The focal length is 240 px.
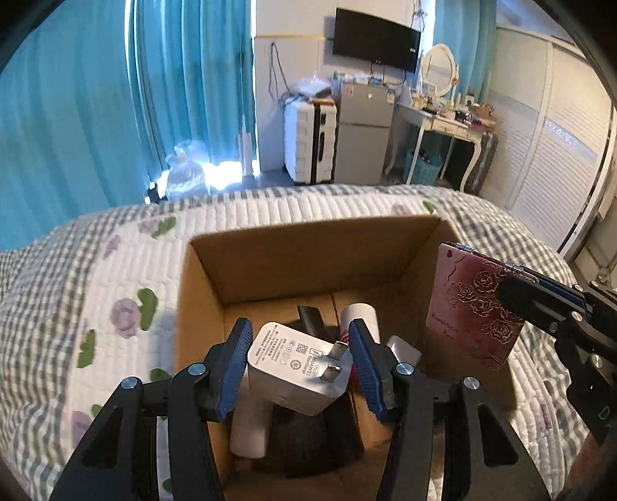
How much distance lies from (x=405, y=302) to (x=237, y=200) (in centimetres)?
26.5

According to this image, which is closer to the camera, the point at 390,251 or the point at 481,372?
the point at 481,372

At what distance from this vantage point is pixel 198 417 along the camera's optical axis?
52mm

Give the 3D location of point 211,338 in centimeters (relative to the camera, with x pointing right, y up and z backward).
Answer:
(-7.2, -6.1, -17.9)

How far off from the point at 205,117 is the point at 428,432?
2022 mm

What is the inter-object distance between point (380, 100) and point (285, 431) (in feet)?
5.701

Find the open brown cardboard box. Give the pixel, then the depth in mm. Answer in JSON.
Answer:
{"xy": [309, 251], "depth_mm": 196}

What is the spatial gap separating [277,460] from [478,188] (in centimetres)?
260.6

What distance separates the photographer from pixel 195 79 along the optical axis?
1.254 m

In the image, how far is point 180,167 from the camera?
3.764 ft

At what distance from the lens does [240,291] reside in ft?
0.741

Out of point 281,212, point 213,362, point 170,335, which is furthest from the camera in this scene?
point 281,212

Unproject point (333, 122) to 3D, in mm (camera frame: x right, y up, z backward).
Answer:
(219, 904, -1309)

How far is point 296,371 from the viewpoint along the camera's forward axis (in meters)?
0.099

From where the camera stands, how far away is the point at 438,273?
0.443 ft

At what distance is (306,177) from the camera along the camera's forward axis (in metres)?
1.594

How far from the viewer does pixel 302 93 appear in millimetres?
1262

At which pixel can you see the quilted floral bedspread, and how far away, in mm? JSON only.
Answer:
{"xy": [116, 278], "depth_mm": 233}
